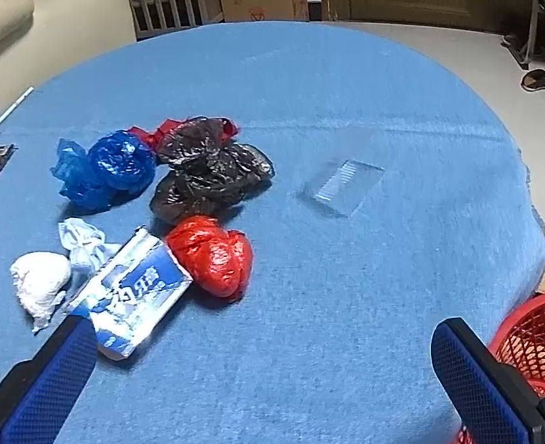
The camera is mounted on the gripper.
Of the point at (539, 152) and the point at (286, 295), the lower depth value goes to the point at (286, 295).
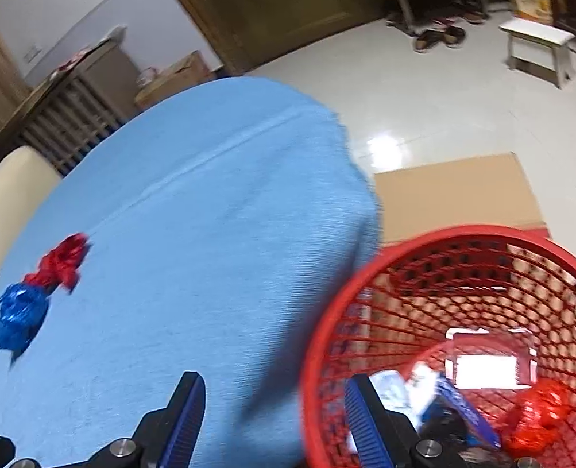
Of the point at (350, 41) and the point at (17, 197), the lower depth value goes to the point at (17, 197).
